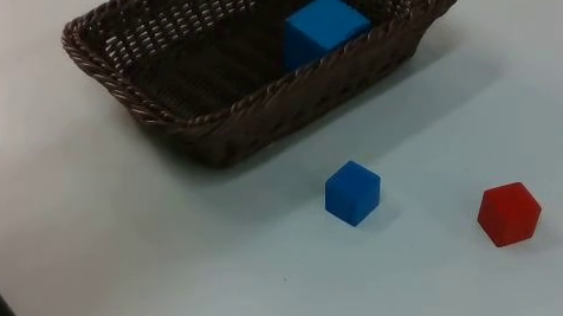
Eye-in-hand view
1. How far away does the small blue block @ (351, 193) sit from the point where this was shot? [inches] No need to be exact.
20
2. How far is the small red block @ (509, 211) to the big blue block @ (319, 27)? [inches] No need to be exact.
8
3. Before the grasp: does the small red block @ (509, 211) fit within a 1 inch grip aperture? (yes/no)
no
